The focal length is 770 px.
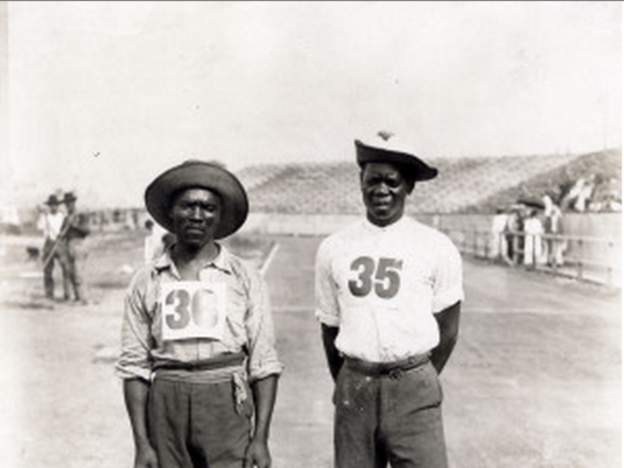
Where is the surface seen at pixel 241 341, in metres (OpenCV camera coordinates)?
(-0.28, 0.42, 2.98)

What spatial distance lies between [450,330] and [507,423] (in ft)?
8.41

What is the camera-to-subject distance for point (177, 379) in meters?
2.90

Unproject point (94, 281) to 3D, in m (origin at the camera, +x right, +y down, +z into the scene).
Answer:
(-4.39, 0.95, 15.43)

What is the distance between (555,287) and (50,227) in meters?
8.98

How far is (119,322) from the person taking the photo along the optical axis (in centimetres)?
1021

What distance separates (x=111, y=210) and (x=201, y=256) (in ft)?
89.9

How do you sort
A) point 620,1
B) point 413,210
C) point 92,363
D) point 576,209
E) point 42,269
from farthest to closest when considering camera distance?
1. point 413,210
2. point 576,209
3. point 42,269
4. point 620,1
5. point 92,363

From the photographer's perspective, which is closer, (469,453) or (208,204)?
(208,204)

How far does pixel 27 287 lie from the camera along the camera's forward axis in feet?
43.8

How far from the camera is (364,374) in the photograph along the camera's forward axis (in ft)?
10.1

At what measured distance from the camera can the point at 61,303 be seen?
11.9m

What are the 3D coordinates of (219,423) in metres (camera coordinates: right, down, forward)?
(-0.35, 0.71, 2.89)

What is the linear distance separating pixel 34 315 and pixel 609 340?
24.7 ft

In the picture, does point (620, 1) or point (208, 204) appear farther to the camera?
point (620, 1)

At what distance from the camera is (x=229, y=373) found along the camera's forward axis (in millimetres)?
2926

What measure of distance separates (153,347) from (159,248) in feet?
21.9

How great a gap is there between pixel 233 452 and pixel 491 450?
2554 mm

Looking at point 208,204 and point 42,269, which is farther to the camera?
point 42,269

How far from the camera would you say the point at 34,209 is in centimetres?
1465

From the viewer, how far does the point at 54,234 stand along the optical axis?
40.6 feet

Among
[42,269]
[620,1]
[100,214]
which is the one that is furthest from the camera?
[100,214]

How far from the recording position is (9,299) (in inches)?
477
